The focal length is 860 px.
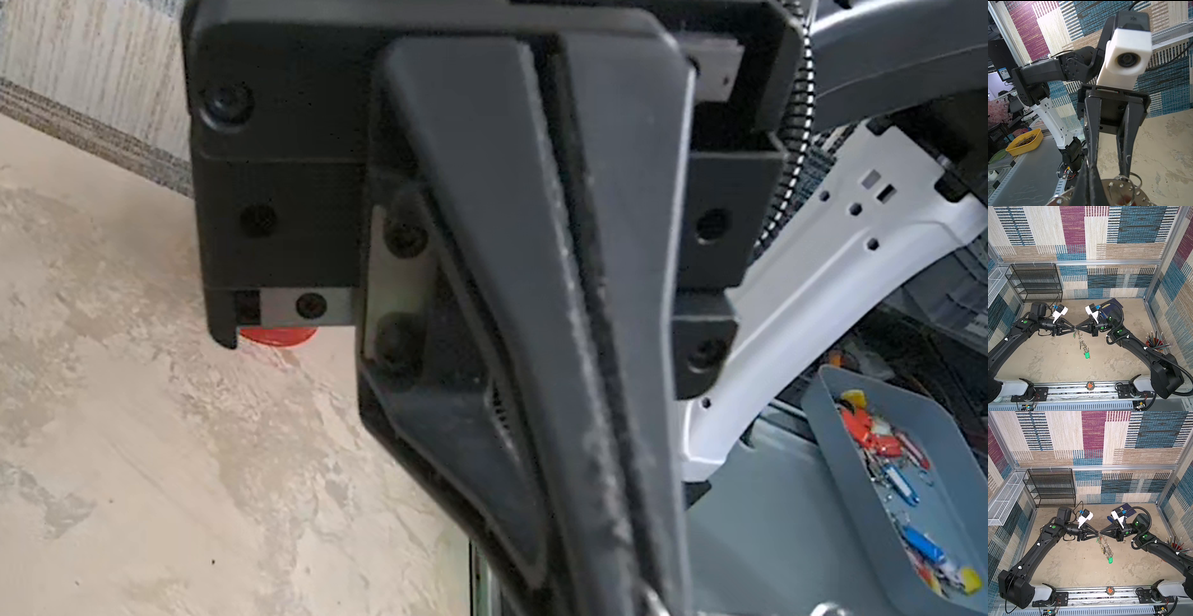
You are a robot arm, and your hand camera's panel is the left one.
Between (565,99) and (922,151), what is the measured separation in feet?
1.139

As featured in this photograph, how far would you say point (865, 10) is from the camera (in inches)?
11.89

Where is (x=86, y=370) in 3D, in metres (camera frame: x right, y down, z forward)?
(-0.257, 0.037, 0.517)

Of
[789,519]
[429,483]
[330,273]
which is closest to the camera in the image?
[429,483]

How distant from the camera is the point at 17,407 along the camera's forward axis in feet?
1.548

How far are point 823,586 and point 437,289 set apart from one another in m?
0.720

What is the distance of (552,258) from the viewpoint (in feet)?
0.346

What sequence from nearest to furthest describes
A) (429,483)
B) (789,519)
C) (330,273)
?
(429,483) < (330,273) < (789,519)

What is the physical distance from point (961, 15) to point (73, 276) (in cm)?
51.8

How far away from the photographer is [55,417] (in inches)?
18.92

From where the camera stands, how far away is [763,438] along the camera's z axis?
2.904 ft

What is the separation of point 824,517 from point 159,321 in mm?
626

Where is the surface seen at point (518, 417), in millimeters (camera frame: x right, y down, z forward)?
(2, 12, 99)

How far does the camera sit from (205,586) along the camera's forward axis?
1.490 ft

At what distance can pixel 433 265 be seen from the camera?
13.0 cm

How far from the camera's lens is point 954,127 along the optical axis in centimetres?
38.6

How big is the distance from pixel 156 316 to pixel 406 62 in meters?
0.512

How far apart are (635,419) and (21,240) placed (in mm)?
582

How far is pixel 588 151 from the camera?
11.4 cm

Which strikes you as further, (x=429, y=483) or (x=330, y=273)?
(x=330, y=273)

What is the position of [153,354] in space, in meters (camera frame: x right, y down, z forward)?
(-0.229, 0.030, 0.554)

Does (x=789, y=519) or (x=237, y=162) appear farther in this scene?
(x=789, y=519)
